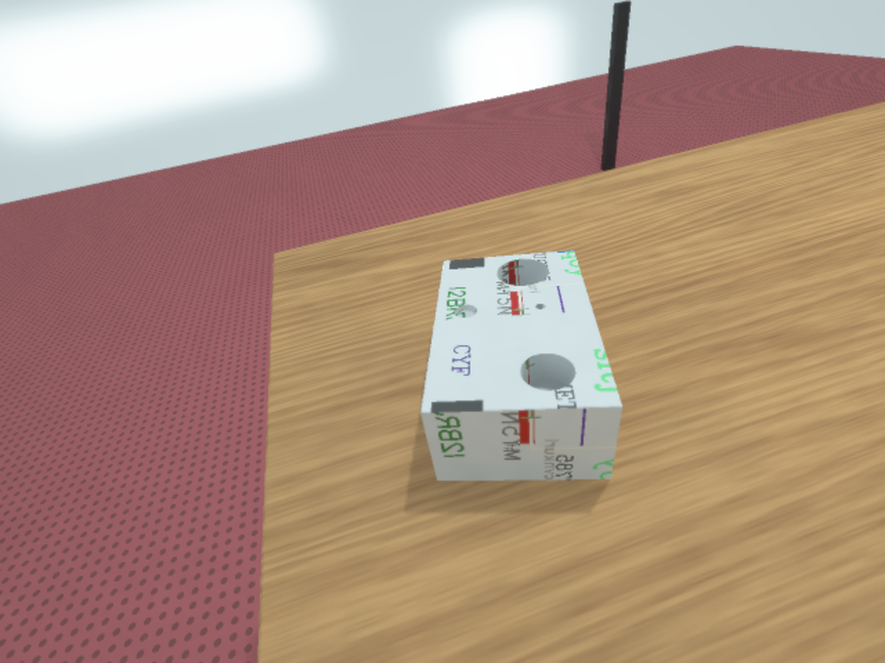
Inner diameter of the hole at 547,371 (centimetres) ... 3 cm
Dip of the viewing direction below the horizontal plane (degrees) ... 38°
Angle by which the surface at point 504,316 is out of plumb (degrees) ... 90°
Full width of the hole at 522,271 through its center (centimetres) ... 3 cm
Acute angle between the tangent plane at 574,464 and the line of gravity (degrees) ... 0°
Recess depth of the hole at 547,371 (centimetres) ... 2 cm
